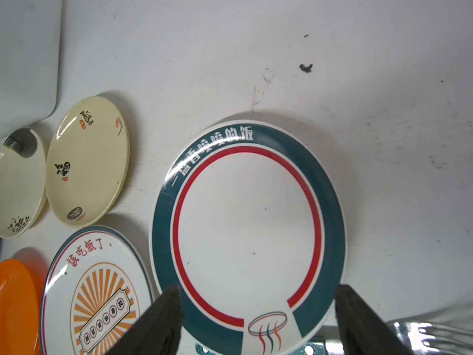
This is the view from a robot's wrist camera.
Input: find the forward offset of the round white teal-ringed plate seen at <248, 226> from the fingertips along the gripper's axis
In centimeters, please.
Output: 9.3
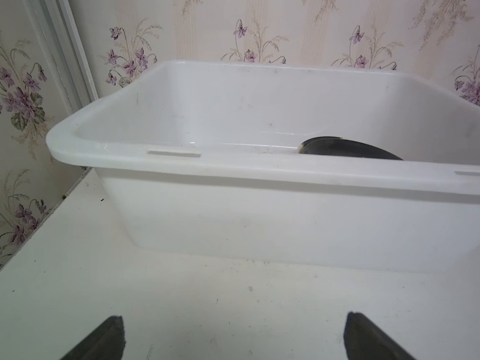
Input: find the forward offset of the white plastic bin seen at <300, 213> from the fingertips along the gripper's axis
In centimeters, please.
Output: 10.5
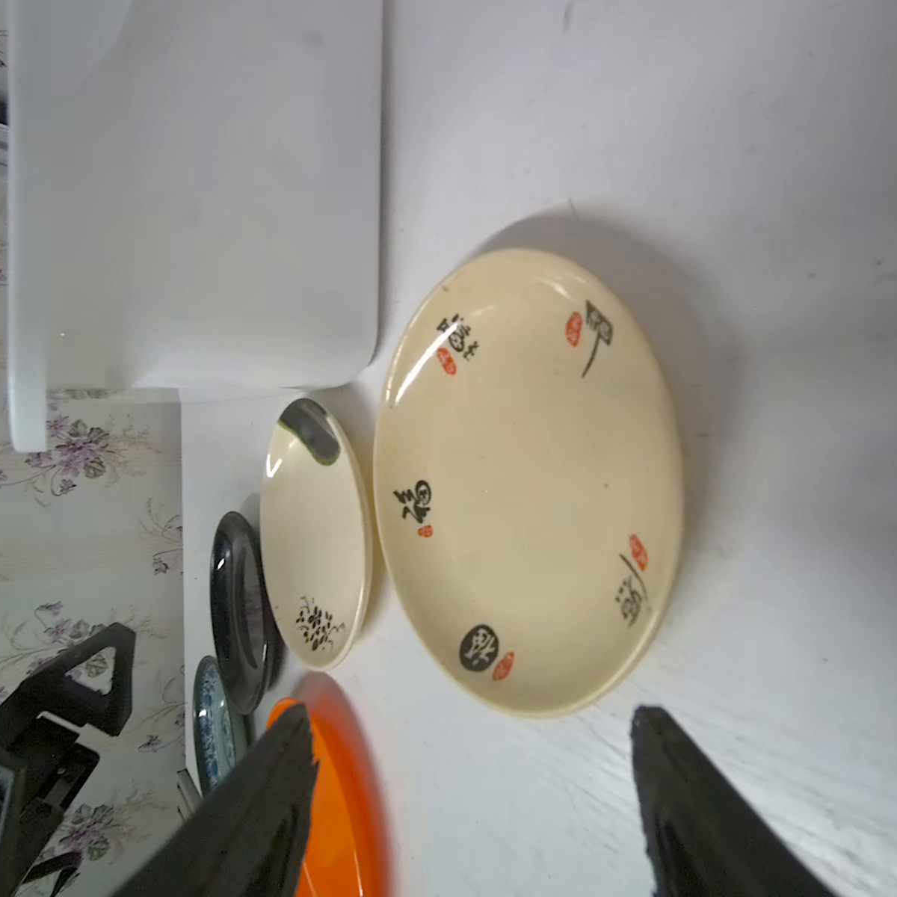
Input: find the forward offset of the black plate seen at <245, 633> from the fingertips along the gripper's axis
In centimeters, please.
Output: 26.0
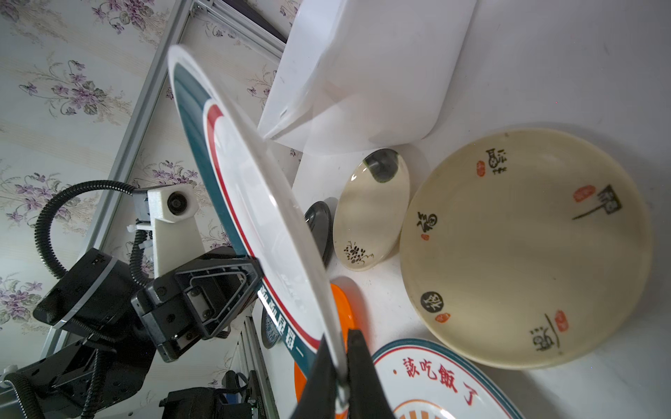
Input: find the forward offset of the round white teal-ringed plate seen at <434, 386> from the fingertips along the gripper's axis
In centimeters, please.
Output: 3.7
